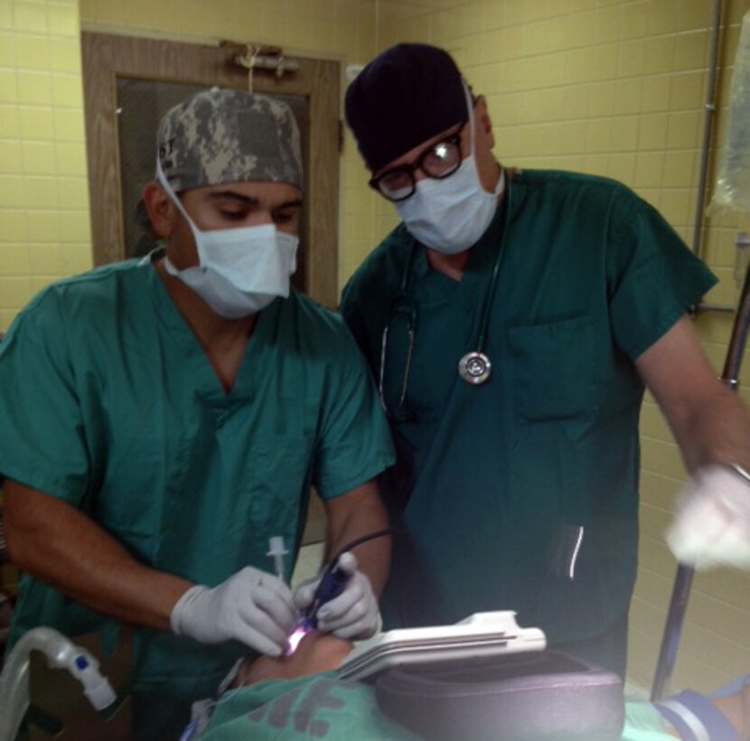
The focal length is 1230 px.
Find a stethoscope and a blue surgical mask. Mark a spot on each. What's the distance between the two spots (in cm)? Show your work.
Stethoscope: pixel (407, 309), depth ≈ 190.8 cm
Blue surgical mask: pixel (452, 205), depth ≈ 182.2 cm
Difference in the image plane ≈ 16.3 cm
Depth difference = 190.8 − 182.2 = 8.6 cm
Total distance = √(difference in the image plane² + depth difference²) = √(16.3² + 8.6²) = 18.4 cm
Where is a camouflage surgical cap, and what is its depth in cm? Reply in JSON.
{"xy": [229, 140], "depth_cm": 165.1}
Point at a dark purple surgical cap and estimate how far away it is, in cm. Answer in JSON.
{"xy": [404, 101], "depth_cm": 173.3}
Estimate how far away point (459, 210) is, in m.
1.832
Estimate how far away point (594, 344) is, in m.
1.815
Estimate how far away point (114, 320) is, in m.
1.692
